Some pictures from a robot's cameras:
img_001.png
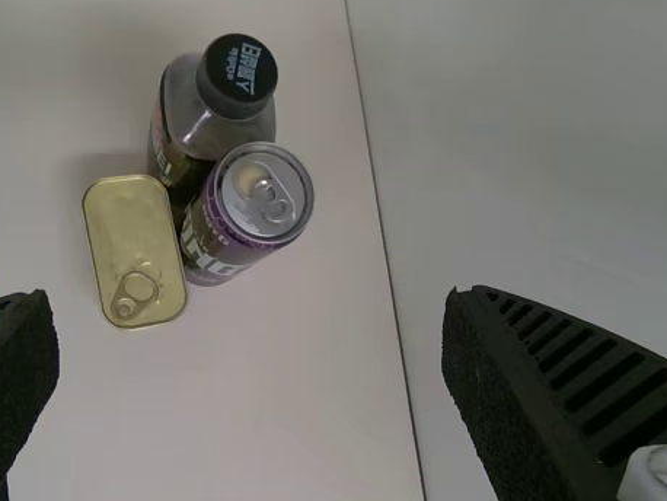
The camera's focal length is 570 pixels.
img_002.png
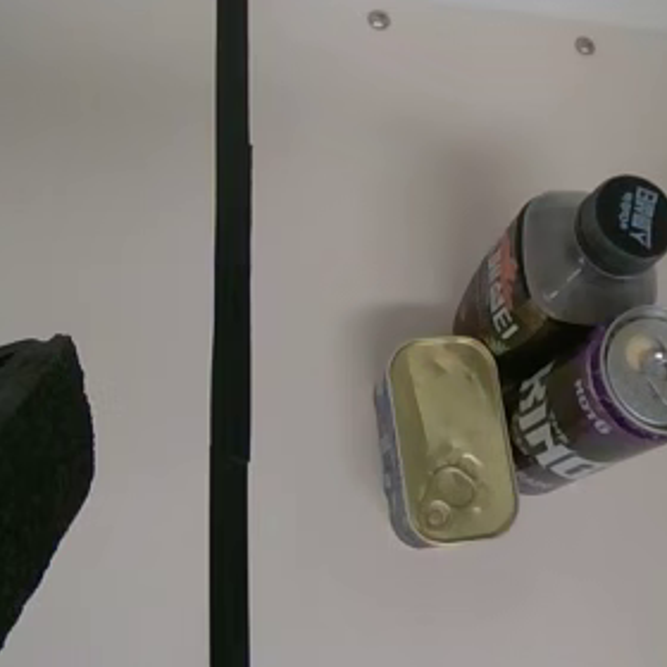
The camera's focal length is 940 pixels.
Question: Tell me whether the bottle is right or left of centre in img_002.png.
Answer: right

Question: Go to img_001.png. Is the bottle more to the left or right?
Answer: left

